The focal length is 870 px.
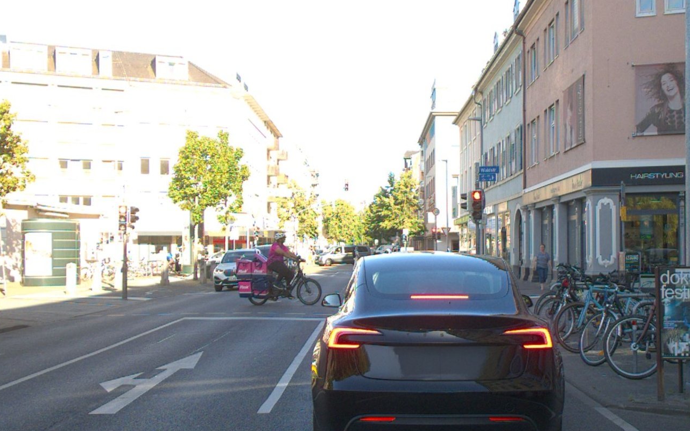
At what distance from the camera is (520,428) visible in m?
5.61

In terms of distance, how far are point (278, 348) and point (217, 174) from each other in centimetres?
3247

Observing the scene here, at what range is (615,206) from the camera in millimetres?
26605

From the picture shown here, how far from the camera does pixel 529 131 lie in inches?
1524

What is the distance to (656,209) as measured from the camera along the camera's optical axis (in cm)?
2648

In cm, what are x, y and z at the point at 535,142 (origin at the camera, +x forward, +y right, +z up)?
(3770, 836, 304)

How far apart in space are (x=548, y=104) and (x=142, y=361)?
25258 mm

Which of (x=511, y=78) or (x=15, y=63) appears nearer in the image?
(x=511, y=78)

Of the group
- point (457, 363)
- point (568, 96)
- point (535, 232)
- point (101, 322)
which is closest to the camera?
point (457, 363)

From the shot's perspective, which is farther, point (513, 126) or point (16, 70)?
point (16, 70)

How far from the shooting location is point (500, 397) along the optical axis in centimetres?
559

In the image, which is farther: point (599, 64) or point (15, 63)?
point (15, 63)

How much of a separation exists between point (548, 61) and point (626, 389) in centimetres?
2694

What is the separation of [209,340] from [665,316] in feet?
27.7

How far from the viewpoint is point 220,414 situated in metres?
8.05

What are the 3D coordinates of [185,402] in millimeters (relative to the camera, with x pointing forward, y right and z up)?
(8670, -1564, -1765)

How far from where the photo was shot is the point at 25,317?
71.1ft

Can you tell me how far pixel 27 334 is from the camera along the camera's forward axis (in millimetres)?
17496

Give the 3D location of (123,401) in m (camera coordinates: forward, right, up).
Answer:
(8.83, -2.21, -1.77)

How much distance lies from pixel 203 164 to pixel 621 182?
81.3ft

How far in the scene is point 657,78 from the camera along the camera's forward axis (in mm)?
26332

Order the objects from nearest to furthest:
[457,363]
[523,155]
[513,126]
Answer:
[457,363], [523,155], [513,126]

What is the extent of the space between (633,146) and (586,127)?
1.94m
